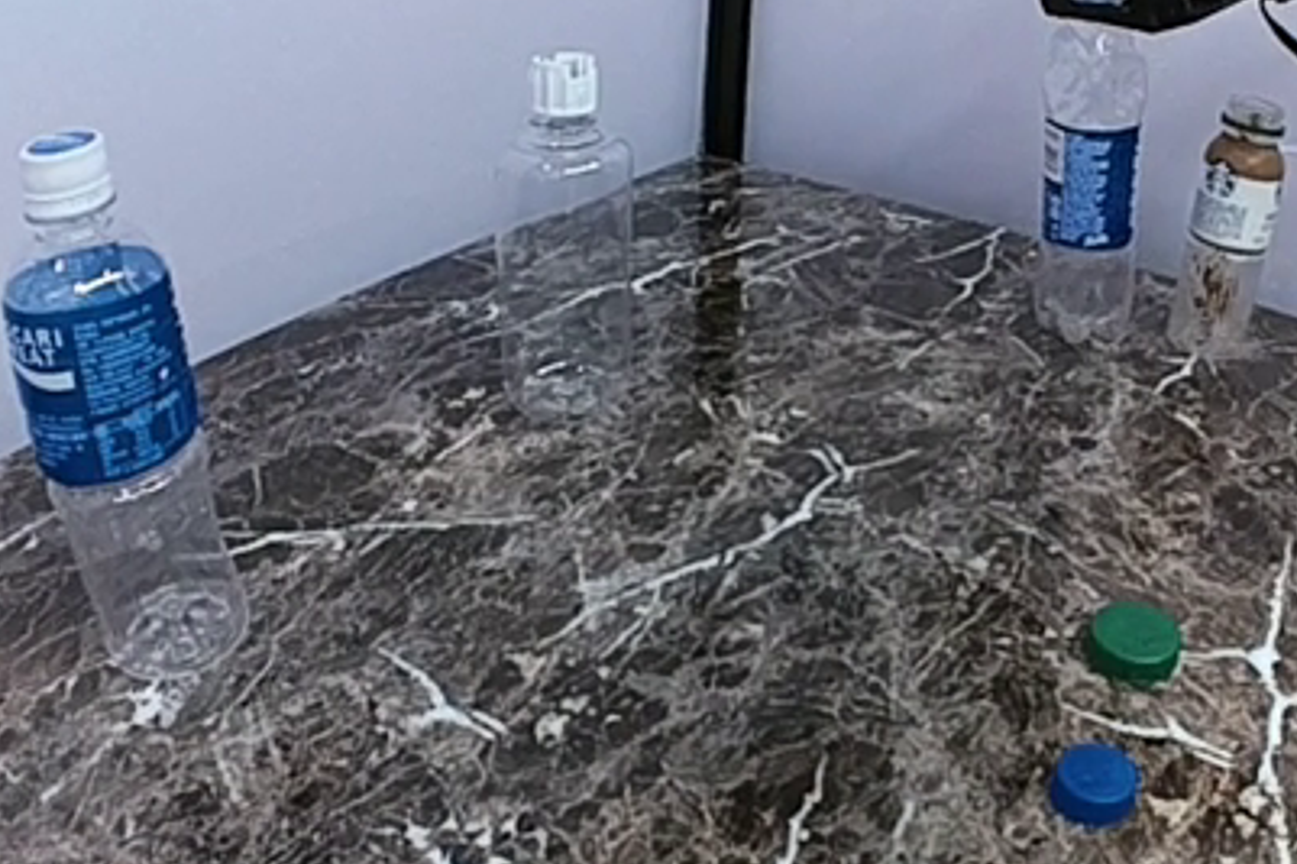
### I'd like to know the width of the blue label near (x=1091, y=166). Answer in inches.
2.1 inches

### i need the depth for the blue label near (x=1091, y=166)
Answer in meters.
0.632 meters

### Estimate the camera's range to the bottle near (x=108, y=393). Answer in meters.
0.313 meters

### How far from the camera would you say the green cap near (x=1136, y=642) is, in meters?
0.432 meters

